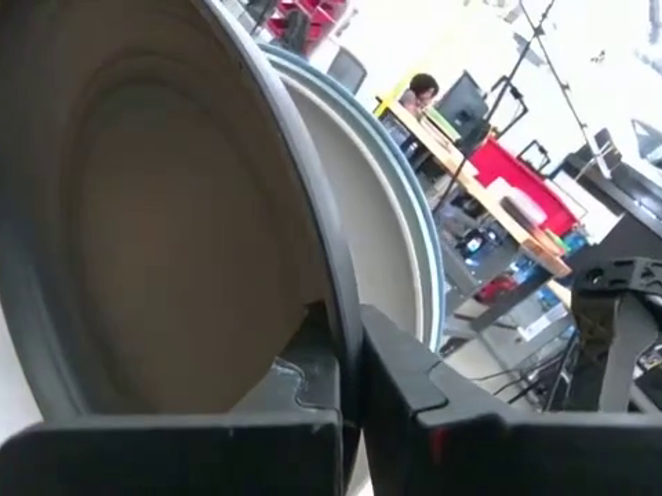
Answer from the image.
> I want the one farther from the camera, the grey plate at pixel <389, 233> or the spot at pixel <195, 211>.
grey plate at pixel <389, 233>
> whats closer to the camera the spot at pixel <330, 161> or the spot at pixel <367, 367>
spot at pixel <367, 367>
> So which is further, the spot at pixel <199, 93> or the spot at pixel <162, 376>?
spot at pixel <162, 376>
